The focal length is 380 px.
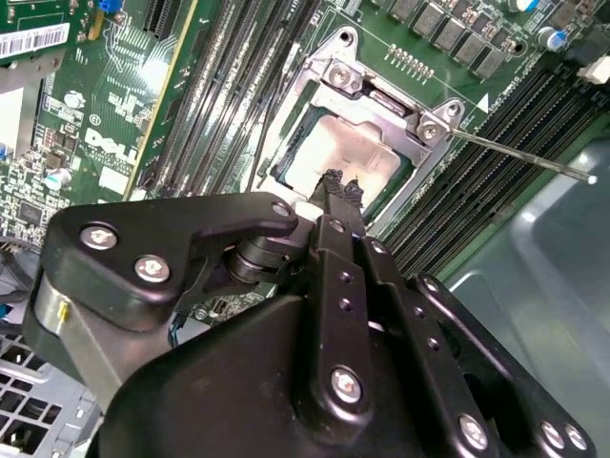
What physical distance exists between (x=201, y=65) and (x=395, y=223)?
0.118 m

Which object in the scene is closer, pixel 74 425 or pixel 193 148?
pixel 193 148

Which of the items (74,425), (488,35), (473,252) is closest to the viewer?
(488,35)

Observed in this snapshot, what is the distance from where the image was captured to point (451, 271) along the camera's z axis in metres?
0.212

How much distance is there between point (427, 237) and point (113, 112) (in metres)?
0.166

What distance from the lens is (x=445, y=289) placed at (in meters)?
0.121

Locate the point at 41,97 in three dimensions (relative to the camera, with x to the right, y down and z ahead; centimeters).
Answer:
(-12.0, -5.9, 17.1)

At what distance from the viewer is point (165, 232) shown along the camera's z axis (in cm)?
8.1

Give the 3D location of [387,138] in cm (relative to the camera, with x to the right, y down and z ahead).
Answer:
(3.7, -3.9, 16.6)

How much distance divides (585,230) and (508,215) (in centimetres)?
3.8

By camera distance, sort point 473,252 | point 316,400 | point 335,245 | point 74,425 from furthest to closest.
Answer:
point 74,425 → point 473,252 → point 335,245 → point 316,400

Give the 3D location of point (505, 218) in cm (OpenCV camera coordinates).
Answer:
(10.3, -0.5, 19.2)

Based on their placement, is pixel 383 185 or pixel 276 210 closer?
pixel 276 210

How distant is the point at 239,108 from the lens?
167 mm

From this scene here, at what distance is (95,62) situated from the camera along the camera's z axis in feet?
0.528

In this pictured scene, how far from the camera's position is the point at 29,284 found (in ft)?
0.744

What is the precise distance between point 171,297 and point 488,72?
14.7cm

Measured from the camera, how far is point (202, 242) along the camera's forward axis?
0.089 metres

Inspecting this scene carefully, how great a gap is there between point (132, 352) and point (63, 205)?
17.3 cm

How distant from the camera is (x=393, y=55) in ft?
0.505

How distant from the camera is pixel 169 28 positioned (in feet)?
0.485

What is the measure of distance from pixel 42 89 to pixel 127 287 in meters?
0.154

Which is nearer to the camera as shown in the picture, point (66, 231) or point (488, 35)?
point (66, 231)
